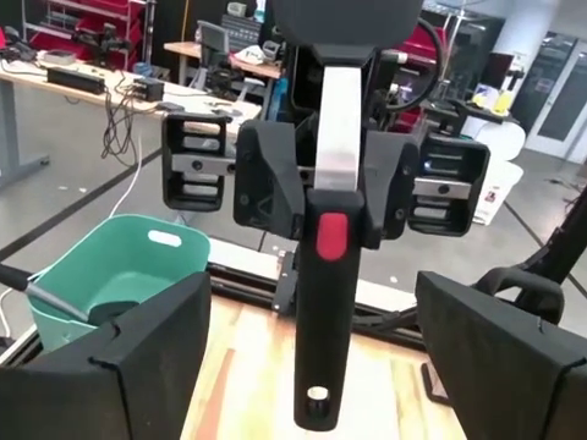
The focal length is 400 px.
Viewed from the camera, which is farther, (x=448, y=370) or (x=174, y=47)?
(x=174, y=47)

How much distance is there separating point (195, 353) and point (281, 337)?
618 mm

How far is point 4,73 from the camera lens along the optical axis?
1870 mm

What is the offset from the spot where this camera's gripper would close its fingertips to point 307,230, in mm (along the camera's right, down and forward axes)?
(-1, -16, 53)

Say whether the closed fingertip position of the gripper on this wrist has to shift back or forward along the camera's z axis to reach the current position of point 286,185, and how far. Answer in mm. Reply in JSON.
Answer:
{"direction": "forward", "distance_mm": 63}

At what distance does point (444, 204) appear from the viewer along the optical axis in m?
0.24

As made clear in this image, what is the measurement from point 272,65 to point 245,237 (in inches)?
70.32

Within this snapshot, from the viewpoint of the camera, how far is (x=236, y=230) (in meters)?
2.71

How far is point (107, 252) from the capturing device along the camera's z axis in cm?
66.2

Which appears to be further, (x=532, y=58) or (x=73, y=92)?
(x=532, y=58)

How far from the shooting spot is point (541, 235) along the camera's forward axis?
3.88 metres

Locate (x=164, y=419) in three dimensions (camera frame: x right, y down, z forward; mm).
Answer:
(-25, 38, 74)

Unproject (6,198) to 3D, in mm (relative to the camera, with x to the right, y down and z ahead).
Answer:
(-1746, -130, 2327)

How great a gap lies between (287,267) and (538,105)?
572.8 cm

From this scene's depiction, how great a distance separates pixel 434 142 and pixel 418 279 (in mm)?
140

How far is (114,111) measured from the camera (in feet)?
6.26

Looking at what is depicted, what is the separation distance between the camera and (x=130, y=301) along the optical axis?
2.174 ft

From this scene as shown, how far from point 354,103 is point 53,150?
3.46m

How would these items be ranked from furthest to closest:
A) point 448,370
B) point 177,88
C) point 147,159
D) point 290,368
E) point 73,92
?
1. point 147,159
2. point 177,88
3. point 73,92
4. point 290,368
5. point 448,370

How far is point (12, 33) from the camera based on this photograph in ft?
7.73

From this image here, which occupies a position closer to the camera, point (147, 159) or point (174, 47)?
point (147, 159)

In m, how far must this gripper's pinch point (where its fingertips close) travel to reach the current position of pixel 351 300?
0.07

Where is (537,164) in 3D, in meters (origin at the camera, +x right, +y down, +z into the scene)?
(3.293, -0.751, 5.434)

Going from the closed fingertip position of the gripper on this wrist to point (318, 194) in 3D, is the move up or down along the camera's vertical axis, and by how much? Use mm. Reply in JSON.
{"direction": "up", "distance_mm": 30}

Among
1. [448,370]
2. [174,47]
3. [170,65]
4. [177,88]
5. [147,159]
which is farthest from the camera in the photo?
[170,65]

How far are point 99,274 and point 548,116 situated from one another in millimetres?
6165

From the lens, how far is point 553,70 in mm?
5099
